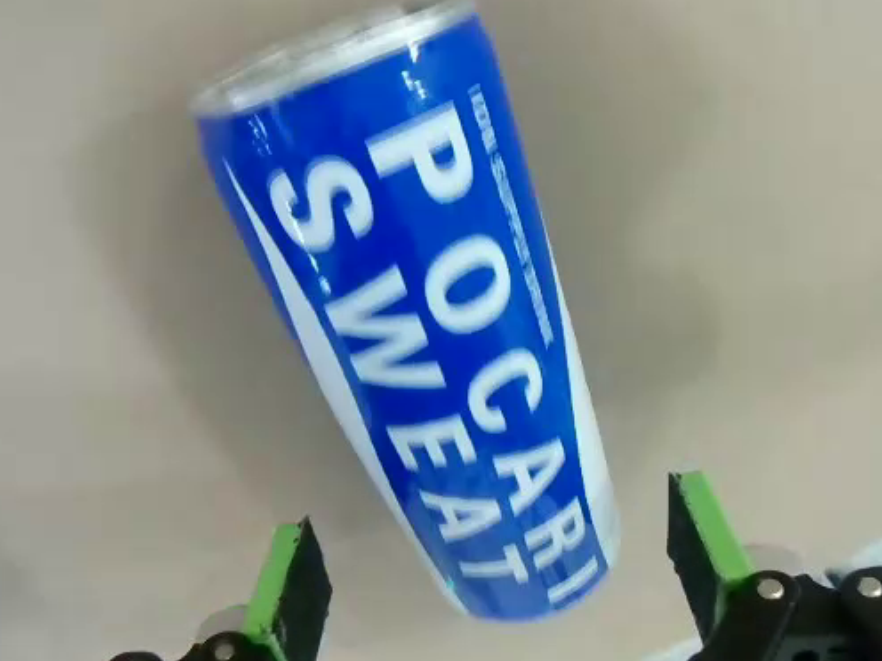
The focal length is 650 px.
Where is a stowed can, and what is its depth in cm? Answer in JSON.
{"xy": [361, 146], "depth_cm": 8.4}
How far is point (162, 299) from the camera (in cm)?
14.4
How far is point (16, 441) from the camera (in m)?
0.154
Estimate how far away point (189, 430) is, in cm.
16.3
